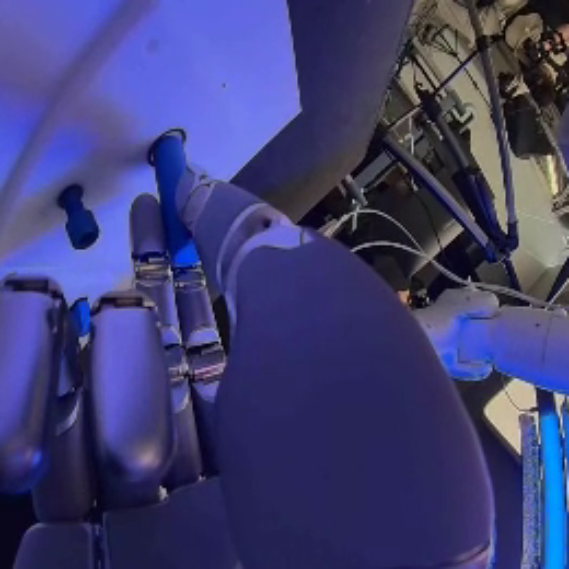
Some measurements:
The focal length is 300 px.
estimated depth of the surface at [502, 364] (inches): 15
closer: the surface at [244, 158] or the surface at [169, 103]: surface at [169, 103]
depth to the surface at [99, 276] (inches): 7
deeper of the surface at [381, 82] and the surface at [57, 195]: surface at [381, 82]
